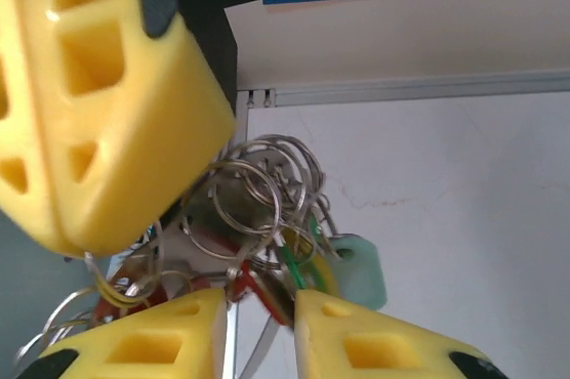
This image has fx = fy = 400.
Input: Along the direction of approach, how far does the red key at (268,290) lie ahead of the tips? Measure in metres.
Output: 0.009 metres
